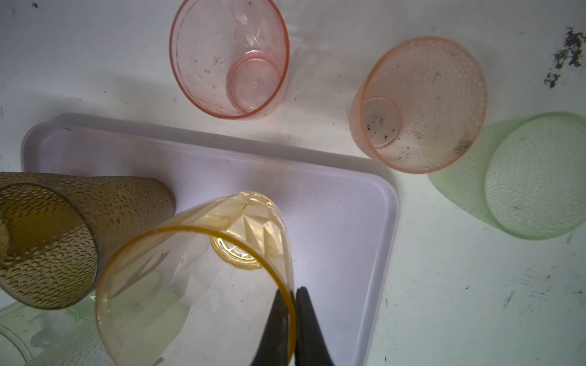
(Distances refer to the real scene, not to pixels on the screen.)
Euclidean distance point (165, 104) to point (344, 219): 21.0 cm
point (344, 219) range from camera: 21.1 cm
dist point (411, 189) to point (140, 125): 28.1 cm
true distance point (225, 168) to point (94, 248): 11.2 cm
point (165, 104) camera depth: 20.5 cm
